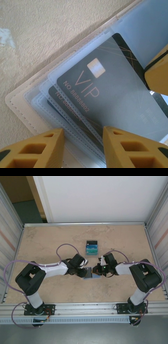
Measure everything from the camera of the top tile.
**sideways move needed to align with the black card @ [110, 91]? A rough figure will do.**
0.02 m right

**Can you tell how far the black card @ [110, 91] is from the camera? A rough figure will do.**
about 0.10 m

